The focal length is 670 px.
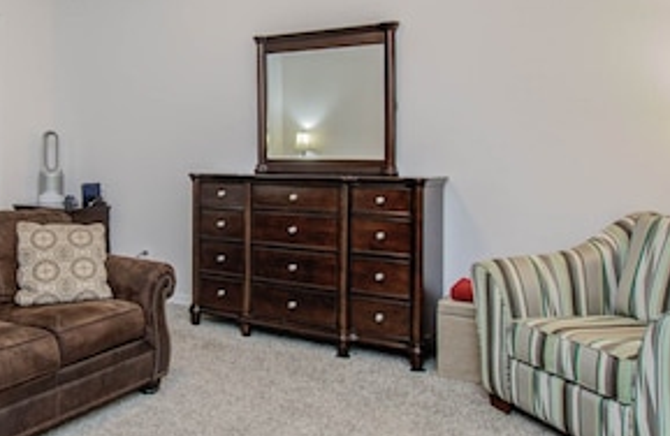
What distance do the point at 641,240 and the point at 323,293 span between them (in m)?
1.62

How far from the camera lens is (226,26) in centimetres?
483

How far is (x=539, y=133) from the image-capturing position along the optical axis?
4.08 m

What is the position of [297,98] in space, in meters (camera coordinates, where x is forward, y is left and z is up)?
(4.53, 0.27, 0.81)

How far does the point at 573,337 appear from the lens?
3.10 metres

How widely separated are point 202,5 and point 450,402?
3.20m

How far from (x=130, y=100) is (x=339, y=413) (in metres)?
3.17

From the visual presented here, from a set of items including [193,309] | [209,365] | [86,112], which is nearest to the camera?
[209,365]

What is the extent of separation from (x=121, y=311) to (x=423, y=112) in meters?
2.25

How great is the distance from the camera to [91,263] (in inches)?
129

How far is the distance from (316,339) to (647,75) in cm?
230

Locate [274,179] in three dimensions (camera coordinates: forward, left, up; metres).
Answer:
(4.21, 0.39, 0.24)

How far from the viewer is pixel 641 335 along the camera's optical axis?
10.4 ft

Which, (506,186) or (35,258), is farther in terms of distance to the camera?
(506,186)

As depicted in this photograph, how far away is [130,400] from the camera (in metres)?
3.24

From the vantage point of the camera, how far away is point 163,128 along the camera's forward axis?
5153 millimetres

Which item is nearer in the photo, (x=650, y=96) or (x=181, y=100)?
(x=650, y=96)

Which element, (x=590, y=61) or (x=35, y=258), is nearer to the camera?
(x=35, y=258)

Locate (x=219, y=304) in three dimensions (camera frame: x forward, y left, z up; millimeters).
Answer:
(4500, 795, -576)

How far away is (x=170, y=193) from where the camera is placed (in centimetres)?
517

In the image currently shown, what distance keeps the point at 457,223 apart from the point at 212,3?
2360 mm

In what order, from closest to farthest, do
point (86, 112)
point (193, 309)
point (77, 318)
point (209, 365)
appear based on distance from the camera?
point (77, 318) → point (209, 365) → point (193, 309) → point (86, 112)

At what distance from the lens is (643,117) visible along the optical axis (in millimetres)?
3856
